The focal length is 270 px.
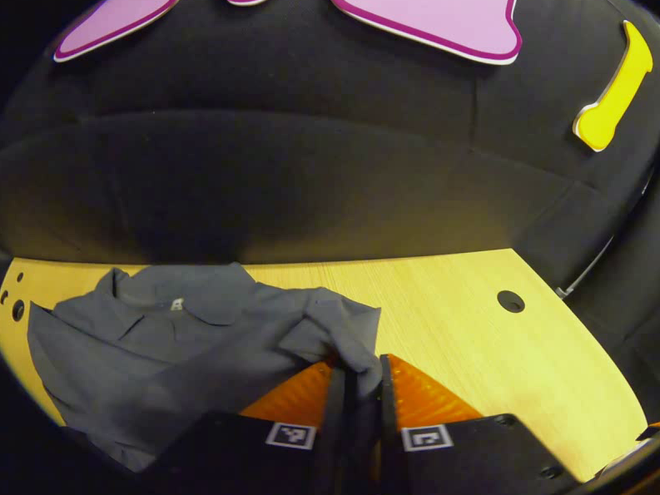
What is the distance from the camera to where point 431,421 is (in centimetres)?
6.5

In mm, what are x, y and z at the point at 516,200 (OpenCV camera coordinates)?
(258, -74, 301)

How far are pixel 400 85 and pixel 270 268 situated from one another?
28.3 cm

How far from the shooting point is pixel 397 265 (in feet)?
1.291

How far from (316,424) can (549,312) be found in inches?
19.48

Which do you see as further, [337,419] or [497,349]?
[497,349]

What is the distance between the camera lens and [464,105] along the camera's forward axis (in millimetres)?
168

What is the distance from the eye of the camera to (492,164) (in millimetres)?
232

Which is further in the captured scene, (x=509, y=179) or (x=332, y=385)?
(x=509, y=179)

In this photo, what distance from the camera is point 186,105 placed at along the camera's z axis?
0.135 metres

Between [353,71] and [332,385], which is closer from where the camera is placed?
[332,385]

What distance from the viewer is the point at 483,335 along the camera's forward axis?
0.310 m

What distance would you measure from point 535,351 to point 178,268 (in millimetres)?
520

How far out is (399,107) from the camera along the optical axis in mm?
167

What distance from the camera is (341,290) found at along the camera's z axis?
0.345 metres

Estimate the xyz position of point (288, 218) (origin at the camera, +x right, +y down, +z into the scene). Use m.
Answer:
(-0.041, -0.032, 0.254)

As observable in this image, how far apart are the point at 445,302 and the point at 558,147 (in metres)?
0.294

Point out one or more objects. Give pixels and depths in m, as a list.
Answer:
- wooden table (468, 334): 0.311 m
- grey button-up shirt (169, 350): 0.222 m
